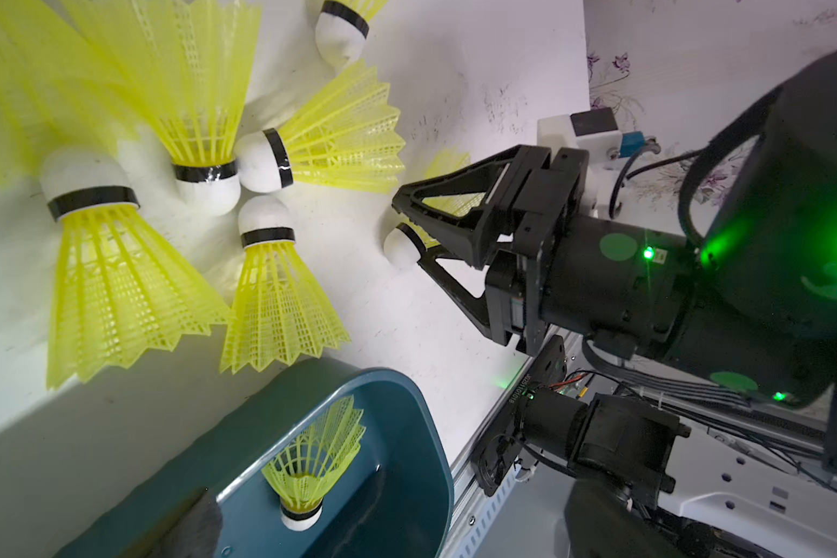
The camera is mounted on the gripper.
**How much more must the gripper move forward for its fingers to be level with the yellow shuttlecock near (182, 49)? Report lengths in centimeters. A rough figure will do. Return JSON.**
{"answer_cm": 9}

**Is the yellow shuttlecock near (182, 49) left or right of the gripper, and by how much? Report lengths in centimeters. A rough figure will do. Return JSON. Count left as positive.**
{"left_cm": 7}

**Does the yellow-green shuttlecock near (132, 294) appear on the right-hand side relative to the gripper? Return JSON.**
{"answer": false}

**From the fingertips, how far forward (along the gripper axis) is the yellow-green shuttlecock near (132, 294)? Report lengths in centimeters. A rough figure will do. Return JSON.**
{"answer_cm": 5}

